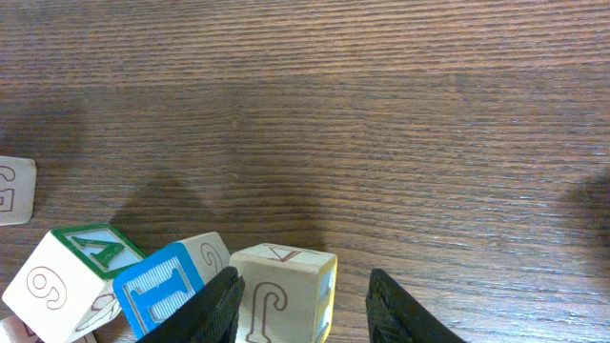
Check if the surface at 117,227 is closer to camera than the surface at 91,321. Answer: no
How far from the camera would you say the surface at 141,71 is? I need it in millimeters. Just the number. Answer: 145
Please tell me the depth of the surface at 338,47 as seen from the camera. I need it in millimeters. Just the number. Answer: 135
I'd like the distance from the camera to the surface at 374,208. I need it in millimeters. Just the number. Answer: 127
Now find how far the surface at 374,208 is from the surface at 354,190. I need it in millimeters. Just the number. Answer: 11
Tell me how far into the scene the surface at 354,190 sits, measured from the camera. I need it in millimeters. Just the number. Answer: 129
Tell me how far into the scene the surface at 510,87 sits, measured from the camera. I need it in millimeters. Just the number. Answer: 125
